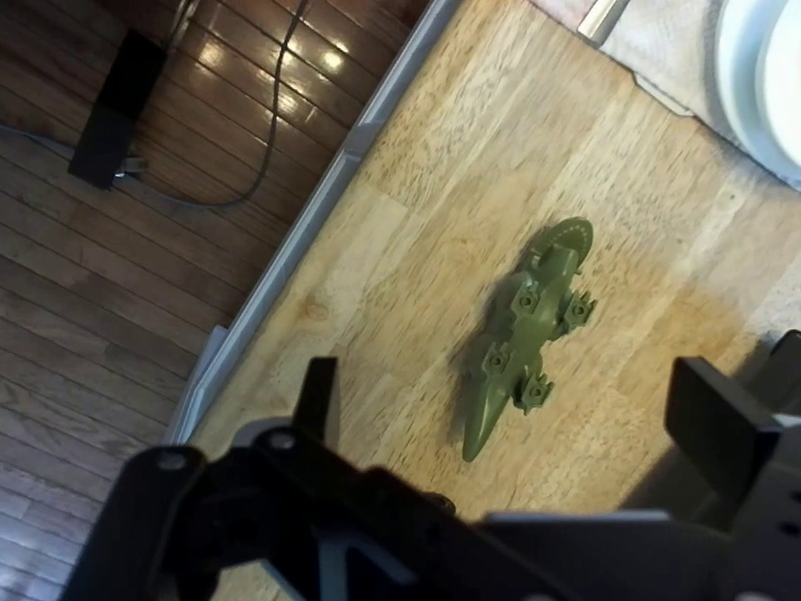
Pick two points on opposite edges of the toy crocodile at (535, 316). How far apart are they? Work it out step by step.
True span: about 16.7 cm
Opposite edges: (462, 458), (586, 220)
Span in pixels = sqrt((586 - 462)^2 + (458 - 220)^2) = 268 px
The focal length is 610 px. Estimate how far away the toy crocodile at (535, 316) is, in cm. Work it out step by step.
Distance = focal length * true span / span in pixels = 610 * 16.7 / 268 = 38.0 cm
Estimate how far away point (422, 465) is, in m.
0.443
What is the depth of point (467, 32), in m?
0.363
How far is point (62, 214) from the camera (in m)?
1.205
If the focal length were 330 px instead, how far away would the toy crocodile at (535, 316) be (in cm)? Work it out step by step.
Distance = focal length * true span / span in pixels = 330 * 16.7 / 268 = 20.6 cm
